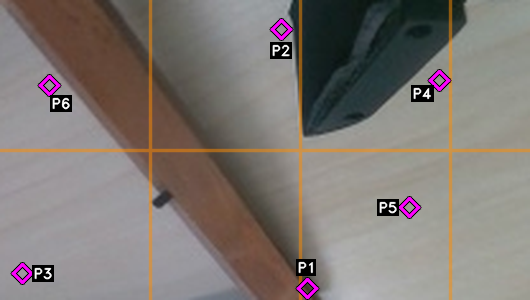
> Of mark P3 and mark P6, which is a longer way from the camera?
mark P3
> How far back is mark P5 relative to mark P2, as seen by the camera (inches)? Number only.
1.5
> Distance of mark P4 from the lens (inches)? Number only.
7.2
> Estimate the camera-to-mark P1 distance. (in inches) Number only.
8.3
